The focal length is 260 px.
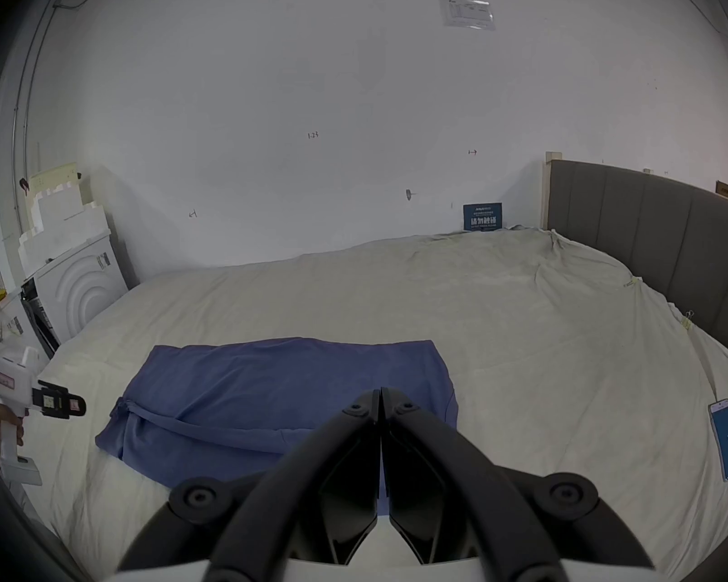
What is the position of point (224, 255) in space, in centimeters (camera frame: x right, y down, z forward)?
(-65.1, -15.9, 108.7)

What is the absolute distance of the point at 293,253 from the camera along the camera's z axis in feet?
3.510

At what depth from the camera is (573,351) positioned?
33.2 cm

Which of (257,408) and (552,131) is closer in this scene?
(257,408)

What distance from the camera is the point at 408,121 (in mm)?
808

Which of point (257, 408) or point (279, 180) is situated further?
point (279, 180)

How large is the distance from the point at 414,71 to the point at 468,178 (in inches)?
18.64

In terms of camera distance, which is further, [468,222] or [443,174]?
[468,222]

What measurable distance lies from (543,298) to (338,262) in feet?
2.029

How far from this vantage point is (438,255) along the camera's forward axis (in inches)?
30.56

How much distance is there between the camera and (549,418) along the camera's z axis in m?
0.258

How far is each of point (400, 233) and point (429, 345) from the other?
27.35 inches

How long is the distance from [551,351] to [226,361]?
0.599 meters

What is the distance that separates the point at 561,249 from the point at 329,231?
2.792ft

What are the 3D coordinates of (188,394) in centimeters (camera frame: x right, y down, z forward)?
(-33.0, 19.5, 39.0)

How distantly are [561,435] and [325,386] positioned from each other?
344 millimetres

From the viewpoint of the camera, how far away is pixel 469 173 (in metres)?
0.885

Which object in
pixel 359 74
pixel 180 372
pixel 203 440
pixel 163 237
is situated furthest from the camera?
pixel 163 237

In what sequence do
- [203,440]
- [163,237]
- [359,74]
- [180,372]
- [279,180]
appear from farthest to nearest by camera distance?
[163,237], [279,180], [359,74], [180,372], [203,440]

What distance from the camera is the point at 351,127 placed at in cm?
82.8

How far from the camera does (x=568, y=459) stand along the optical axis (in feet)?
0.656

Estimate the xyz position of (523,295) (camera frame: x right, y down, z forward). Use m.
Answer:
(0.353, 0.012, 0.499)

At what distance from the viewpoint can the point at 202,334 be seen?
0.569 m
